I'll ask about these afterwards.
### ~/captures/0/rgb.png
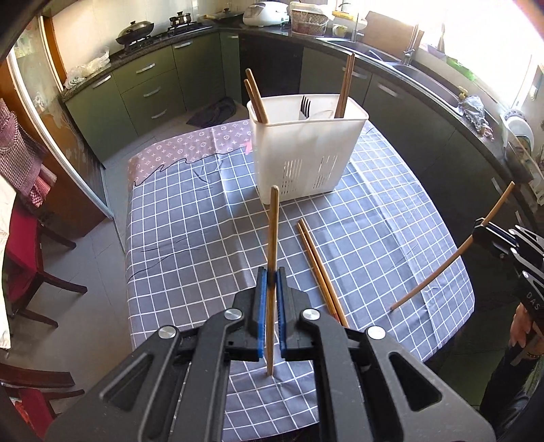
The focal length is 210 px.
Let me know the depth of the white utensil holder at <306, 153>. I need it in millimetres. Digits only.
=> 248
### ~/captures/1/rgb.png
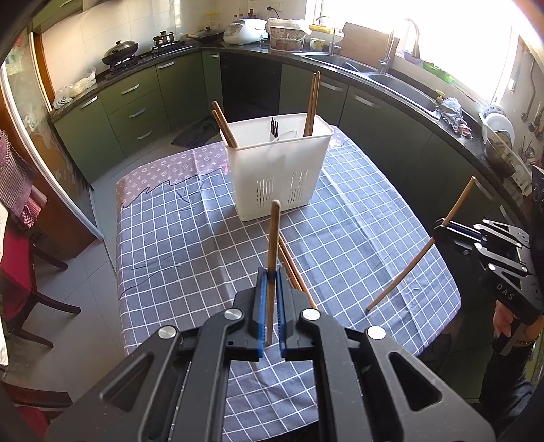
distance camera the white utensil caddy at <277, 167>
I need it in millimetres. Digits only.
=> 270
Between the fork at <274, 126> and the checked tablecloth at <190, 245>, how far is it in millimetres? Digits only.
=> 228
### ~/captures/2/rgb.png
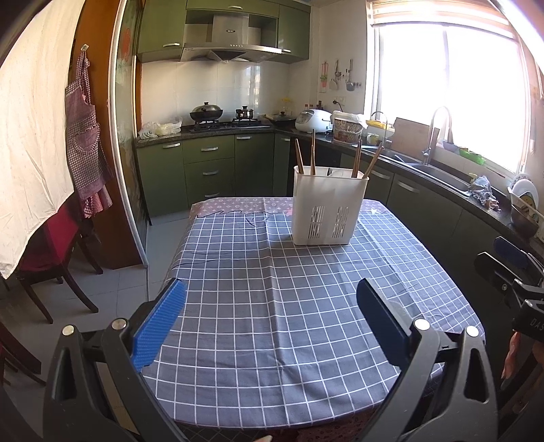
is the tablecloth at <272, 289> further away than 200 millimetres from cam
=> Yes
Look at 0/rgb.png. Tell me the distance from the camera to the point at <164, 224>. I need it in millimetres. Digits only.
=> 317
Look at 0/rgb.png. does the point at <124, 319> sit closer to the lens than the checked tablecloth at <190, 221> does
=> No
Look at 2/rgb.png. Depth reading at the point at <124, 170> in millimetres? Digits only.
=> 1096
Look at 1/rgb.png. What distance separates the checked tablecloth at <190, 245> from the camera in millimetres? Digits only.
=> 329
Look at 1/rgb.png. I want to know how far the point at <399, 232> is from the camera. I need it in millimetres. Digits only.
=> 358
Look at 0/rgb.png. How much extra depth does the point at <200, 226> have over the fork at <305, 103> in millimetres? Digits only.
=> 80
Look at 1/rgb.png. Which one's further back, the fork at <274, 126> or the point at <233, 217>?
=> point at <233, 217>
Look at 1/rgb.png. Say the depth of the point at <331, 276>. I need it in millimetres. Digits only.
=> 309
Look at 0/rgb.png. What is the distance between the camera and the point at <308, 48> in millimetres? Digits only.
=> 758
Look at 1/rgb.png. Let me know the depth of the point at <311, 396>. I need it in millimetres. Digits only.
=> 207
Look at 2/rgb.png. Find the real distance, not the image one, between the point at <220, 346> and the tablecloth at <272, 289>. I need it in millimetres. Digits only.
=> 130
